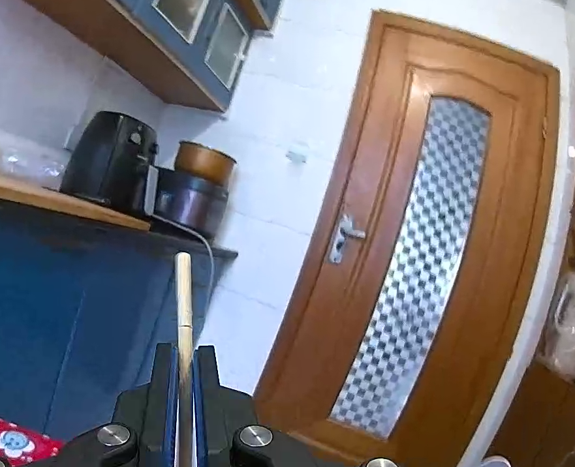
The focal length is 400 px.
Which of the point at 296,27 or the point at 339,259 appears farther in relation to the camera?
the point at 296,27

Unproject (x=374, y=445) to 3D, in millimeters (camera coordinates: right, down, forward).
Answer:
(367, 773, 1344)

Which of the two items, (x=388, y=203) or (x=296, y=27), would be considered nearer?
(x=388, y=203)

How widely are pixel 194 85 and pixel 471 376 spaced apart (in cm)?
144.8

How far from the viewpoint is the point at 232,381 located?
148.0 centimetres

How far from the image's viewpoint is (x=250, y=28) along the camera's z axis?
1578 millimetres

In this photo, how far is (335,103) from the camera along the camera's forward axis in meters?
1.54

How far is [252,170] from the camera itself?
1.57 meters

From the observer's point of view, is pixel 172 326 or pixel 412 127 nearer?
pixel 172 326

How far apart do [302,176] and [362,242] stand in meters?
0.33

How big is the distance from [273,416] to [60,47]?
4.942 ft

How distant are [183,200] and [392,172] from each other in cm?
76.8

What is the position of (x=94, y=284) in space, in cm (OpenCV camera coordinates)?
(-41.9, 11.3, 80.9)

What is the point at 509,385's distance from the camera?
1.23 metres

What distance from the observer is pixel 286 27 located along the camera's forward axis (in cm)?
161.6

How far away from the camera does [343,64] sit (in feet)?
5.08

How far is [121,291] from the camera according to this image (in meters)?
0.92

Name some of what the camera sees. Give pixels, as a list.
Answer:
- wooden chopstick [183, 299]
